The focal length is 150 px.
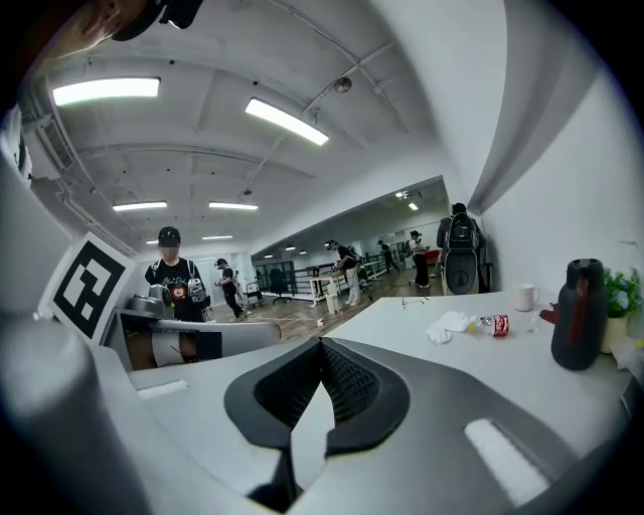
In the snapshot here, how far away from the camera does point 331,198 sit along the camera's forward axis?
3.29 meters

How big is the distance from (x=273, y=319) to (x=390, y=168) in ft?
12.47

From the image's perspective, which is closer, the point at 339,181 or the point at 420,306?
the point at 420,306

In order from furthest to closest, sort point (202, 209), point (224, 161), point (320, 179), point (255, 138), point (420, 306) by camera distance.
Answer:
point (202, 209) > point (320, 179) > point (224, 161) > point (255, 138) > point (420, 306)

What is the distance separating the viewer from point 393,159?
226.1 centimetres

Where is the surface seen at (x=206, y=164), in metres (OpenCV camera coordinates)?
(-2.304, -1.940, 2.359)

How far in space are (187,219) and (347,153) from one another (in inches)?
207.24

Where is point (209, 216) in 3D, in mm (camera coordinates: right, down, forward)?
(-3769, -1482, 4421)

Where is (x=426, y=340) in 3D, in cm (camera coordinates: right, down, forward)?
(34.3, 26.2, 40.7)

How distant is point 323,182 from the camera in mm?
3396

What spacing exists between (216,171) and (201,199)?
1312 mm

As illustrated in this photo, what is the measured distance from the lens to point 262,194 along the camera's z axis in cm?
397.0

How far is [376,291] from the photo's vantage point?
12.100 feet

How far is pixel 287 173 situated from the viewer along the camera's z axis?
3.34 m

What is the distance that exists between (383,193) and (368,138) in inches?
43.85

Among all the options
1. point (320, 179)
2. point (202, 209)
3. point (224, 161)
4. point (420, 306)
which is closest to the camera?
point (420, 306)

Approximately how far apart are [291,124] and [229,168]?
6.715ft

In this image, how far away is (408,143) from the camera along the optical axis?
6.658ft

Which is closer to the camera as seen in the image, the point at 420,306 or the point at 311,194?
the point at 420,306

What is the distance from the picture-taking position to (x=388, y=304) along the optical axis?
834mm

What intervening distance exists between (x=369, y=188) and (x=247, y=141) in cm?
235.3

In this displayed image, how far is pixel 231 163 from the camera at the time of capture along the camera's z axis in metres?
2.60

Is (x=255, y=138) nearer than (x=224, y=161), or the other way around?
(x=255, y=138)
